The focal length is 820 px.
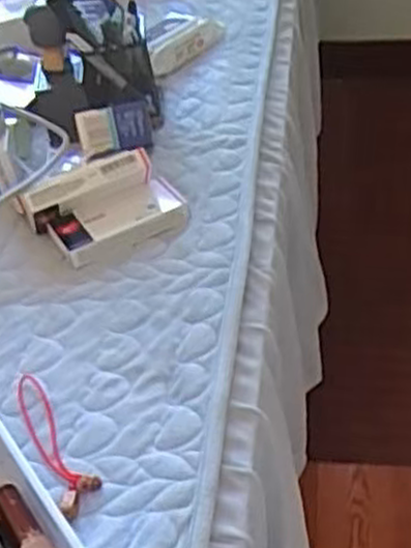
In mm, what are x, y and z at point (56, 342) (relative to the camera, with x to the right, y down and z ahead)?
(-126, 58, 698)

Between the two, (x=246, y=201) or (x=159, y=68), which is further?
(x=159, y=68)

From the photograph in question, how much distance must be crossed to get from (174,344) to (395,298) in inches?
29.41

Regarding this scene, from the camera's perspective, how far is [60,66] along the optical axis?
927mm

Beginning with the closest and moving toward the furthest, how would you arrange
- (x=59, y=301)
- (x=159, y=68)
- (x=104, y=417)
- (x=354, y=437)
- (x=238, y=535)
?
(x=238, y=535) < (x=104, y=417) < (x=59, y=301) < (x=159, y=68) < (x=354, y=437)

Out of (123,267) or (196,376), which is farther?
(123,267)

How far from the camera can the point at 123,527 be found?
0.535 meters

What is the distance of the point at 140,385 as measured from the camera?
25.12 inches

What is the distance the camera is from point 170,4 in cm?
121.0

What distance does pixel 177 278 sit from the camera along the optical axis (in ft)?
2.379

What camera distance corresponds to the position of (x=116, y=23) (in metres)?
0.882

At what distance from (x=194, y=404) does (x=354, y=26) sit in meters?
1.775

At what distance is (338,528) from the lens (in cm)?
103.5

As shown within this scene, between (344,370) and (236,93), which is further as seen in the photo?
(344,370)

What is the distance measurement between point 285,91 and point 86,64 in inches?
9.11

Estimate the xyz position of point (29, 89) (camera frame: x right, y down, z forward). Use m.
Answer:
(-0.223, -0.233, 1.063)

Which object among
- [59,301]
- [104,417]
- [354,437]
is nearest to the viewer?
[104,417]

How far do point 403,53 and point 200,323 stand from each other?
1.322m

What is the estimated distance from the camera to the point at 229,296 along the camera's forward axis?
2.275 feet

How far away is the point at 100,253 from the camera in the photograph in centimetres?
78.0

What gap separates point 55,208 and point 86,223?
0.032m

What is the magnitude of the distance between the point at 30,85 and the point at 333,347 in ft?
1.910

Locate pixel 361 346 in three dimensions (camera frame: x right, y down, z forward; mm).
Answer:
(246, 114, 1264)
